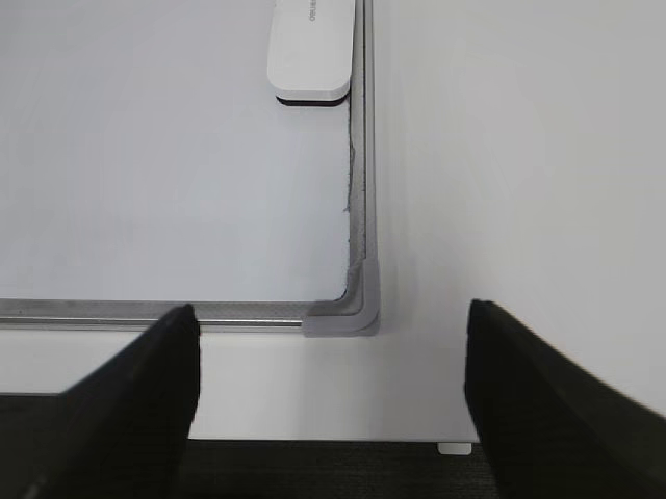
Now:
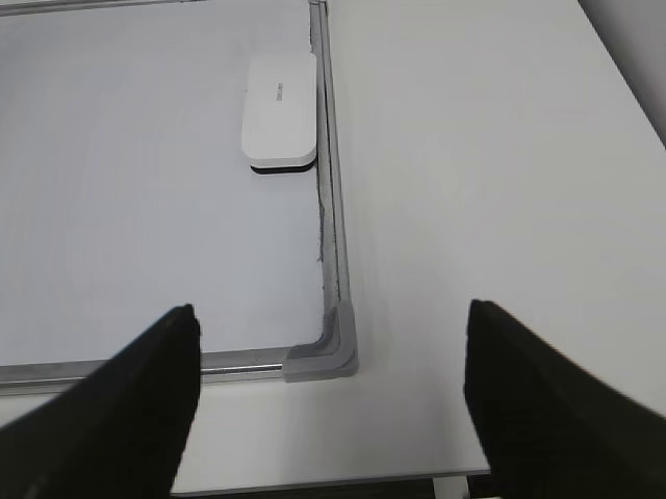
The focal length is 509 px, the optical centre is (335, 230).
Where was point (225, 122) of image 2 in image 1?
[250, 41]
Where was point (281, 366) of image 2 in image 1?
[301, 323]
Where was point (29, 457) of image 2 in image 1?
on the gripper
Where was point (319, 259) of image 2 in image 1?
[346, 209]
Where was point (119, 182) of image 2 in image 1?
[133, 105]
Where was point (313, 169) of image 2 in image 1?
[345, 104]
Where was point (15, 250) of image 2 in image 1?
[25, 174]
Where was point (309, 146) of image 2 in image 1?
[342, 79]
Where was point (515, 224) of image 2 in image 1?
[564, 182]
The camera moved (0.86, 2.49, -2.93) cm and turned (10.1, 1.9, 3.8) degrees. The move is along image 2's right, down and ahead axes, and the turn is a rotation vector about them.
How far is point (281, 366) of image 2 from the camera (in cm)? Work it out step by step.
Same point in image 1: (301, 323)
Lens distortion: small
With the camera's turn undone = (301, 323) rotated by (-10.1, -1.9, -3.8) degrees = (291, 423)
Disparity in y = 423 - 366 = 57 px
Pixels from centre = 423 - 230 = 193 px
Depth = (focal length · move down - pixels from centre · move ahead) / disparity = (509 · 2.49 - 193 · (-2.93)) / 57 = (1267.41 - (-565.49)) / 57 = 1832.9 / 57 = 32.2 cm
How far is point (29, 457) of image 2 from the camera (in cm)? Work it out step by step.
Same point in image 1: it moves with the camera, so can't triangulate
Estimated depth ≈ 6.5 cm
